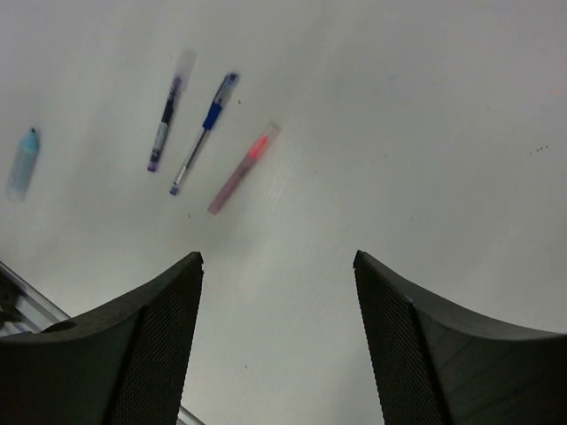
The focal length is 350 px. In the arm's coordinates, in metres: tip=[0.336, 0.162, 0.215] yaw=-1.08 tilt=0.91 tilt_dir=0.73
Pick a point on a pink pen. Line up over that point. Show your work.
Pink pen: pixel (268, 136)
Spot straight below the gripper: (340, 235)
Gap right in the image ≈ -0.072 m
Gap up in the image ≈ 0.103 m
Image right, in the arm's axes = (cos(yaw), sin(yaw)) = (cos(-1.08), sin(-1.08)) = (0.471, -0.882)
Image up, in the arm's axes = (-sin(yaw), cos(yaw)) = (0.882, 0.471)
Move = gap right * image right + gap up * image up = -0.072 * (0.471, -0.882) + 0.103 * (0.882, 0.471) = (0.057, 0.112) m
Goal = tip + move = (0.336, 0.162) + (0.057, 0.112) = (0.393, 0.274) m
Length of the move = sqrt(0.057^2 + 0.112^2) = 0.126 m
Lined up before the move (within 0.02 m)? 0.126 >= 0.02, so no
